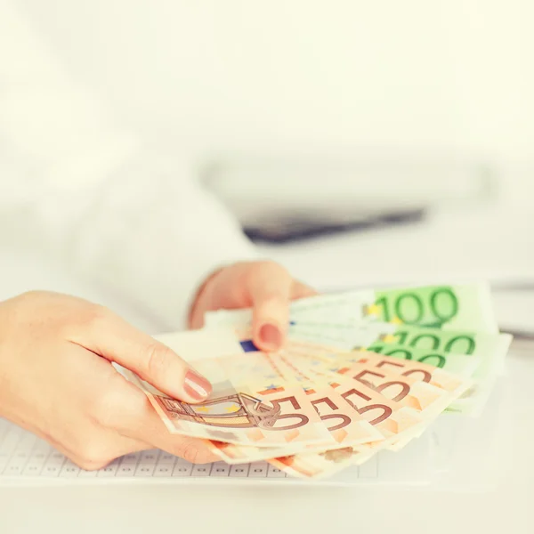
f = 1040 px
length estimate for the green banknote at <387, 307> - 0.152m.
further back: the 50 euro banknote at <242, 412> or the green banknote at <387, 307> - The green banknote.
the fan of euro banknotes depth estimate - 0.494m.
